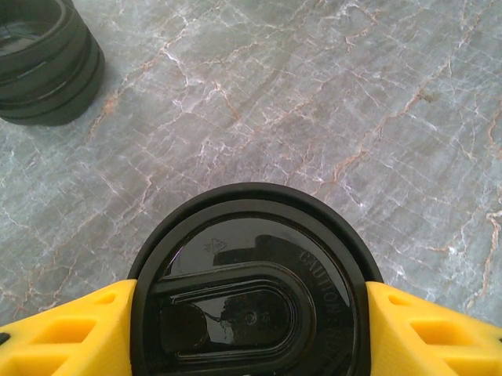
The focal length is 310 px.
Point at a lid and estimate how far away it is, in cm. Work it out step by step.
Location: (252, 289)
Edge pixels: (138, 279), (380, 279)
Apparent size = 380 − 138 = 242 px
Actual size ≈ 7.3 cm
Distance = focal length × actual size ÷ apparent size = 310 × 7.3 ÷ 242 = 9.4 cm
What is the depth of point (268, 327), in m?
0.09
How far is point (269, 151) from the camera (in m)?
0.22
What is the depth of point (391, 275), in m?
0.19
